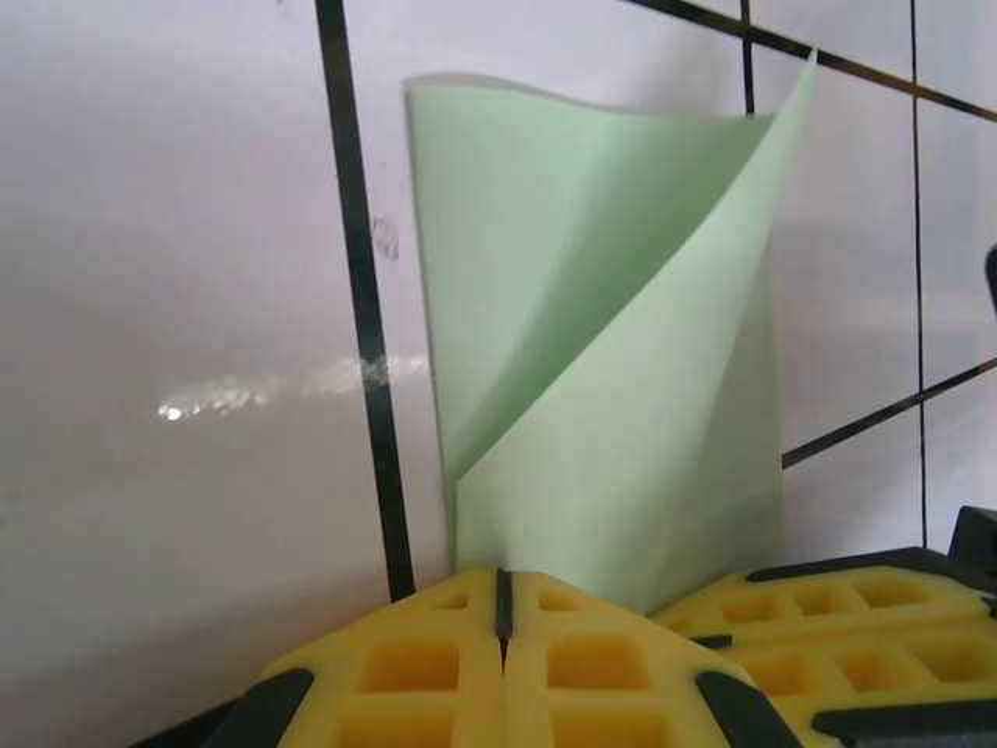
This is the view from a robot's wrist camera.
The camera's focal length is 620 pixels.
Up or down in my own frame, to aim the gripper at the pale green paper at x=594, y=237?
Move the gripper up.

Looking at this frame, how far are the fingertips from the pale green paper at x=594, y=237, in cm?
It's 6.3 centimetres.

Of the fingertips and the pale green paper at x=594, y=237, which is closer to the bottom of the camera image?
The fingertips are nearer the bottom of the camera image than the pale green paper at x=594, y=237.

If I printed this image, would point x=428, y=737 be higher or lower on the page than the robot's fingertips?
Point x=428, y=737 is lower in the image.

